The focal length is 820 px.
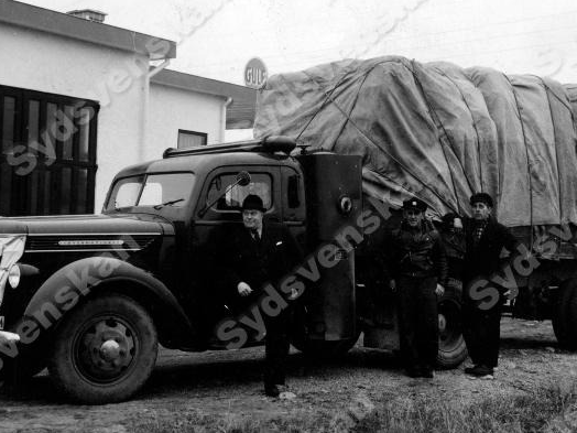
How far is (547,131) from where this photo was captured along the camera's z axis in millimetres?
10053

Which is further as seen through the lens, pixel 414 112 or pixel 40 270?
pixel 414 112

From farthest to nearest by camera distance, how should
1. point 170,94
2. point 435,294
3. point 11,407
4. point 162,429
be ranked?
point 170,94 > point 435,294 > point 11,407 > point 162,429

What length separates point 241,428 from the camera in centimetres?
553

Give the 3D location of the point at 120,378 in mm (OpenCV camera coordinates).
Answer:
(-1344, 1295, 6616)

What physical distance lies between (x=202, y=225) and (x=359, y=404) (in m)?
2.06

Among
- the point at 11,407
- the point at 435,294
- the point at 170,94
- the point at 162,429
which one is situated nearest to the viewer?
the point at 162,429

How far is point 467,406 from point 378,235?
2.31 meters

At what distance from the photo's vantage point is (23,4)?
12059 millimetres

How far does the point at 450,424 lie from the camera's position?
556 cm

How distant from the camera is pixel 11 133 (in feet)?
39.9

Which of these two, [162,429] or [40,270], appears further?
[40,270]

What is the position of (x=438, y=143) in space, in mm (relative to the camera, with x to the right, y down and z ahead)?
(1620, -783, 8868)

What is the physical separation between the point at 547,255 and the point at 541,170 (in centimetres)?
100

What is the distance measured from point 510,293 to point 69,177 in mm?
7134

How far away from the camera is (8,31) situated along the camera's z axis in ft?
39.8

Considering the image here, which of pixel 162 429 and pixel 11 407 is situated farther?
pixel 11 407

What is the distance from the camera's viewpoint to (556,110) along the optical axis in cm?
1029

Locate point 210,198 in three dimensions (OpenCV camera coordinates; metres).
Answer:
(-0.69, -0.16, 7.37)

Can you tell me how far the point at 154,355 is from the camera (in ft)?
22.3

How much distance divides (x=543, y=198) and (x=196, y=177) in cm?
442

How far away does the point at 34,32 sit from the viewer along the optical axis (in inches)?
492

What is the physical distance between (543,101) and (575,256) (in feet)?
6.38
